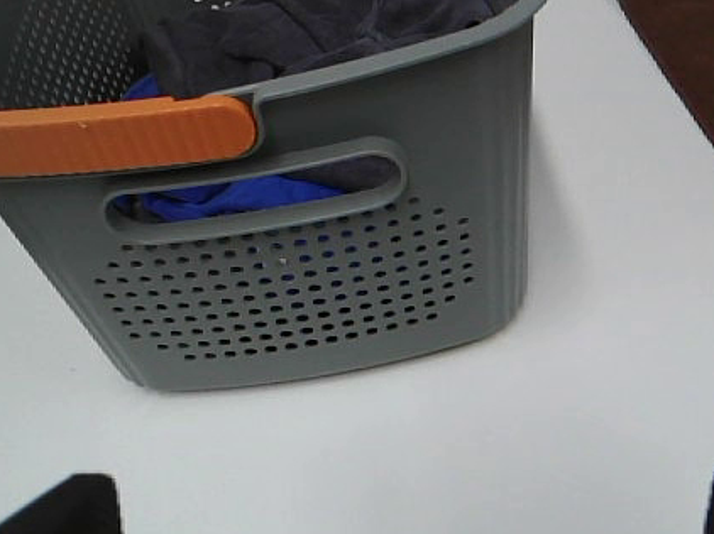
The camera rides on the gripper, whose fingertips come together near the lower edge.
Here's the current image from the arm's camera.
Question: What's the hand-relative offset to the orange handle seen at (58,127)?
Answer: Left: 4.7 inches, up: 1.1 inches, forward: 7.7 inches

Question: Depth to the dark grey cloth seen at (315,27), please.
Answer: 20.1 inches

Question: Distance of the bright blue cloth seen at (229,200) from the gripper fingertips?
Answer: 11.3 inches

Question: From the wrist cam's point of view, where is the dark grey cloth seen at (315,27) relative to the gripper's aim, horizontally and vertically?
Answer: Left: 2.1 inches, up: 2.1 inches

